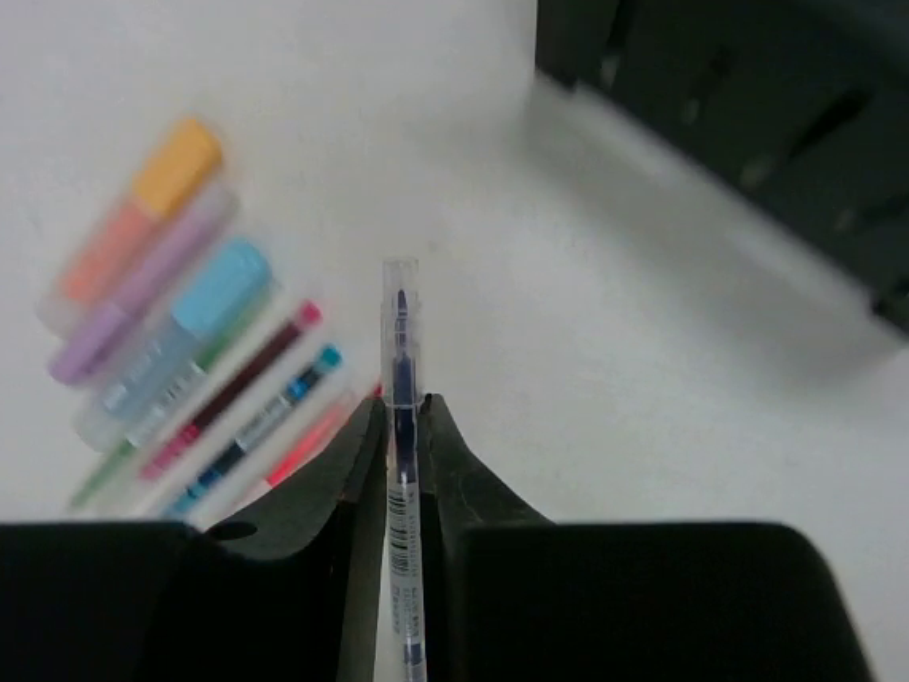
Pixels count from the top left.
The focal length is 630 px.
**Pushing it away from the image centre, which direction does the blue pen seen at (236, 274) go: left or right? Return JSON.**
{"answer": "left"}

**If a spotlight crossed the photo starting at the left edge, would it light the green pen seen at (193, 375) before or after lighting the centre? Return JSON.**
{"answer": "before"}

